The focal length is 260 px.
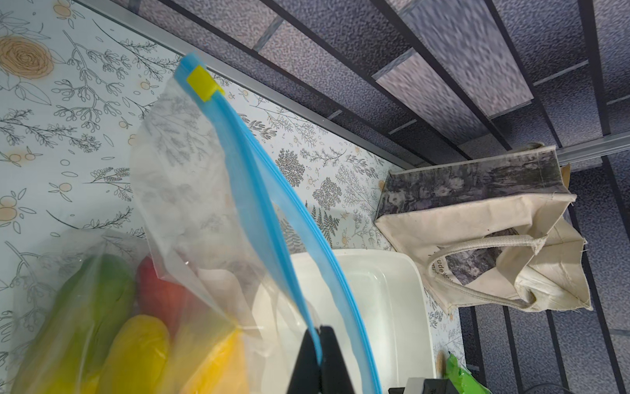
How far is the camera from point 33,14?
25.5 centimetres

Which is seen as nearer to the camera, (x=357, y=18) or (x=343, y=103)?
(x=357, y=18)

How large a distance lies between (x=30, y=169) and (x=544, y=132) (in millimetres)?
899

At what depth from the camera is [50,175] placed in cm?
24.2

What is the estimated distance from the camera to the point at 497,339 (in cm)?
72.3

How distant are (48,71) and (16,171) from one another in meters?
0.098

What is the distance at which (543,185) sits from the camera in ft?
1.482

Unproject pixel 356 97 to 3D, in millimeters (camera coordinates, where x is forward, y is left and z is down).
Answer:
(502, -80, -181)

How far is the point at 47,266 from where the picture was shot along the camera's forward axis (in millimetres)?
230

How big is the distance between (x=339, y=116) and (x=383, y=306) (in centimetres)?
37.2

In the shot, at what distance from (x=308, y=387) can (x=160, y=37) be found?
1.374ft

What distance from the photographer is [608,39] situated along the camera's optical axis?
385mm

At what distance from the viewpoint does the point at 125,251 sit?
0.268 metres

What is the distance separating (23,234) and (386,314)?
0.518m

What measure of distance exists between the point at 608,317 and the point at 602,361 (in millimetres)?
90

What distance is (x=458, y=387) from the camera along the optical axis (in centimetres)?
57.1

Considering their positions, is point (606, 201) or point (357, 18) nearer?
point (357, 18)

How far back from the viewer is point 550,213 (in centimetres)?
40.9

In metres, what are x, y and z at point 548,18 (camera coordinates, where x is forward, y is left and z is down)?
(0.354, -0.320, -0.230)

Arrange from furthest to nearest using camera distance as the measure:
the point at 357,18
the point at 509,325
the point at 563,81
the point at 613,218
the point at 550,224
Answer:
the point at 509,325 > the point at 613,218 > the point at 563,81 > the point at 550,224 > the point at 357,18

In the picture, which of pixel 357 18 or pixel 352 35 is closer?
pixel 357 18

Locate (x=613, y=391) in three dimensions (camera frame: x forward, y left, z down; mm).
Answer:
(559, -628, 382)

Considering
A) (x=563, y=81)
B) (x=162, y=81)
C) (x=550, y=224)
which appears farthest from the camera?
(x=563, y=81)
